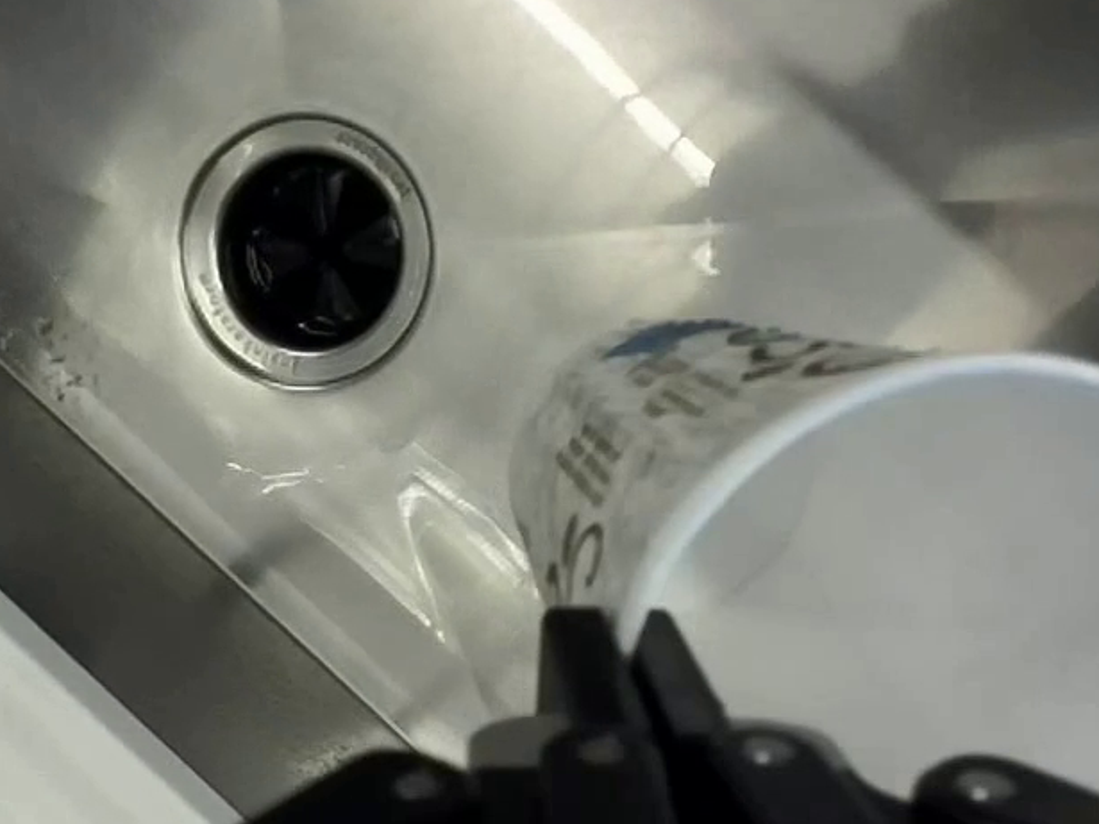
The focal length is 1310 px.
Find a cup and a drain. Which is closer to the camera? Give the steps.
Cup: at (935, 535), depth ≈ 20.7 cm
Drain: at (308, 226), depth ≈ 57.5 cm
Comparison: 20.7 < 57.5
Answer: cup
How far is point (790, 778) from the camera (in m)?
0.12
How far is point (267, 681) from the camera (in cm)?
58.5
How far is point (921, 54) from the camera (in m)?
0.49
